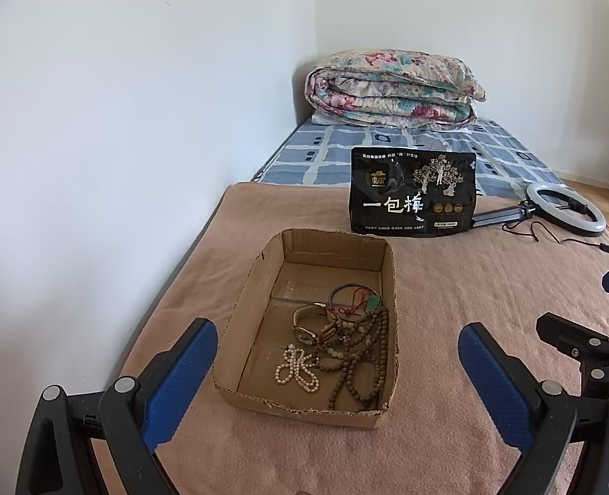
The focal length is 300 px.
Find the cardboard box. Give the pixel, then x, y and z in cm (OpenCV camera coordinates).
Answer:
(314,316), at (1.2, 9.0, 38.5)

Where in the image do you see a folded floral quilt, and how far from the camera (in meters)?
(393,88), 1.020 meters

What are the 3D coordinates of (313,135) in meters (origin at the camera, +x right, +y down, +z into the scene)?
(0.027, -0.412, 1.056)

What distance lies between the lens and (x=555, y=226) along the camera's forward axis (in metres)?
0.501

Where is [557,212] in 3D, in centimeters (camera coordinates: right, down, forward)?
(57.3, -7.6, 49.6)

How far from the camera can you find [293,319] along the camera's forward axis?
1.181 feet

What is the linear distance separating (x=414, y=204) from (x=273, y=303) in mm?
294

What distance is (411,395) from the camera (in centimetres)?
28.6

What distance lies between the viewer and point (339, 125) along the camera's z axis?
3.727 ft

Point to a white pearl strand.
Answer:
[296,368]

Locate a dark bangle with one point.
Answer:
(351,294)

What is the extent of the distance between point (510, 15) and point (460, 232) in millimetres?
1552

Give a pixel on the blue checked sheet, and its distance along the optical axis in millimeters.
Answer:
(334, 152), 891 millimeters

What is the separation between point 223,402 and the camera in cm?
29.8

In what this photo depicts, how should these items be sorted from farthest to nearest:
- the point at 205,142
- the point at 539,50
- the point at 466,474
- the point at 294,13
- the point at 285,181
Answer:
the point at 539,50, the point at 294,13, the point at 285,181, the point at 205,142, the point at 466,474

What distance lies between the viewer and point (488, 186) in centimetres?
68.4

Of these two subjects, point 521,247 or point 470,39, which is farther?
point 470,39

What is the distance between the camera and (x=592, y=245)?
436 millimetres

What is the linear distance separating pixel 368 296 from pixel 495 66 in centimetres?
162.9

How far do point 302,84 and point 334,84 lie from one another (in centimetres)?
19.2

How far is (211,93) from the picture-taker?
0.539m

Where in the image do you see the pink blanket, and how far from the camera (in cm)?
(455, 301), 38.4 cm

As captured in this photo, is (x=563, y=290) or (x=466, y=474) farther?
(x=563, y=290)
